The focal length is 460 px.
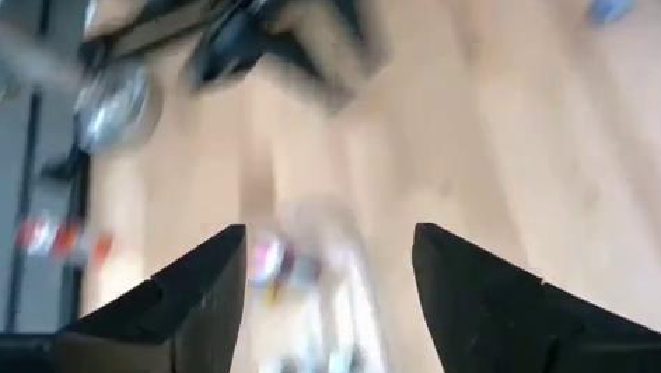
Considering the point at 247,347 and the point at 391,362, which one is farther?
the point at 247,347

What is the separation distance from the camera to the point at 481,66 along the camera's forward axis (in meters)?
0.484

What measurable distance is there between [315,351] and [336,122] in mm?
246

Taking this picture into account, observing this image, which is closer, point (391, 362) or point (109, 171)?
point (391, 362)

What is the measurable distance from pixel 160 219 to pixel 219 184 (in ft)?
0.303

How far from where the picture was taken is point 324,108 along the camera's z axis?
0.534 m

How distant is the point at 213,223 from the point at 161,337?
0.497 meters

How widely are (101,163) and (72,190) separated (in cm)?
5.4

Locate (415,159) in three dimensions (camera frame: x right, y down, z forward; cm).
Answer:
(8.7, -2.9, 47.7)

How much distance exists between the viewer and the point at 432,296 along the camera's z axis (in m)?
0.099

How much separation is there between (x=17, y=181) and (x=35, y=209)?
0.800 feet

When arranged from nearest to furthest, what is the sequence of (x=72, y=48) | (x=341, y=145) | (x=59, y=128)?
1. (x=341, y=145)
2. (x=59, y=128)
3. (x=72, y=48)

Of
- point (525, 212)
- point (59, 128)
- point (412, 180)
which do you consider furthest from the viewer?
point (59, 128)

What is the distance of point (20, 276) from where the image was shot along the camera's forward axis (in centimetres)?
186.3

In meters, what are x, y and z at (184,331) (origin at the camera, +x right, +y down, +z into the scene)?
(-0.020, 0.020, 0.061)

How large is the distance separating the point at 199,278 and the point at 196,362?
1.3 cm

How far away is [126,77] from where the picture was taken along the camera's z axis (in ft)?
2.012

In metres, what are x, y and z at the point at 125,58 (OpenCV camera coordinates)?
(-0.316, -0.197, 0.664)

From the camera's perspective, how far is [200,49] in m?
0.291

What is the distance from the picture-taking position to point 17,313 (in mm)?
1805

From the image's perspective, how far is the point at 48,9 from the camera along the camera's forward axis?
2.433 metres

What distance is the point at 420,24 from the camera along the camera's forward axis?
52.2 centimetres

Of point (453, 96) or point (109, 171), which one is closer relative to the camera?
point (453, 96)
